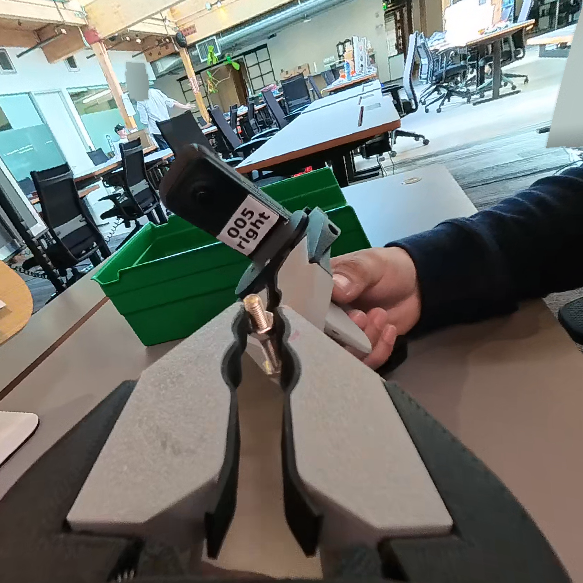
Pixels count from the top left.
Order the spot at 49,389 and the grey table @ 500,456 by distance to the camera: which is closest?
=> the grey table @ 500,456
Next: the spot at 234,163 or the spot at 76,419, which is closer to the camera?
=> the spot at 76,419
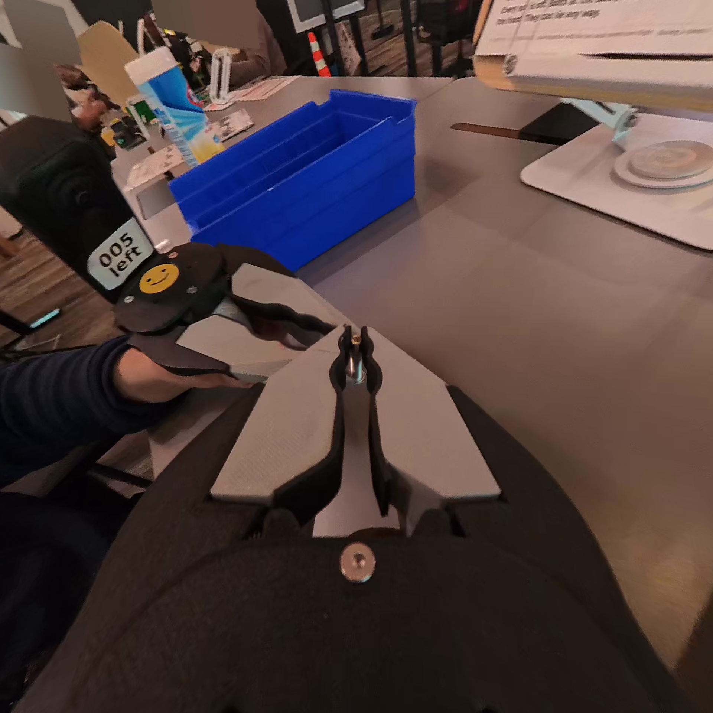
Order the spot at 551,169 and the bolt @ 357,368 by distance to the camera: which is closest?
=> the bolt @ 357,368
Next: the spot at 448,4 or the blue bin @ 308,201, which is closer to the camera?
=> the blue bin @ 308,201
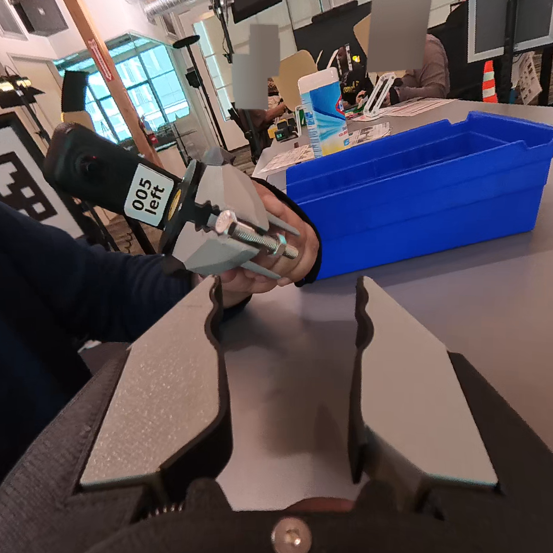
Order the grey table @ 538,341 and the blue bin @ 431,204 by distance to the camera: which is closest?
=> the grey table
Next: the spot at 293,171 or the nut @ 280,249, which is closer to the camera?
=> the nut @ 280,249
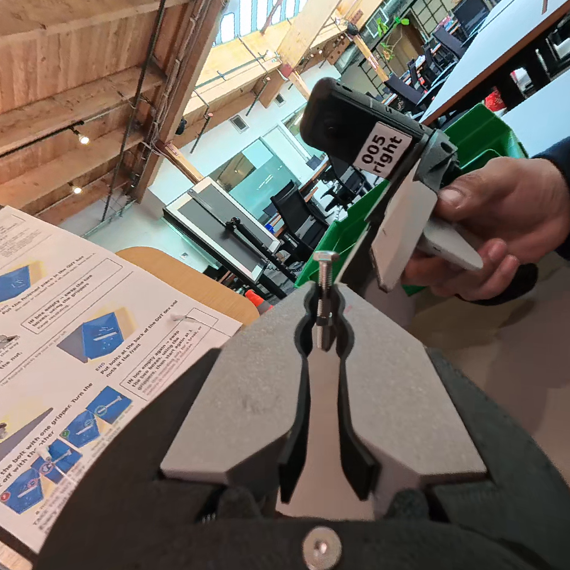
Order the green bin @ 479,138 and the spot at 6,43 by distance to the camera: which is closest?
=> the green bin @ 479,138
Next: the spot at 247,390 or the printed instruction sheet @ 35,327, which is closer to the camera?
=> the spot at 247,390
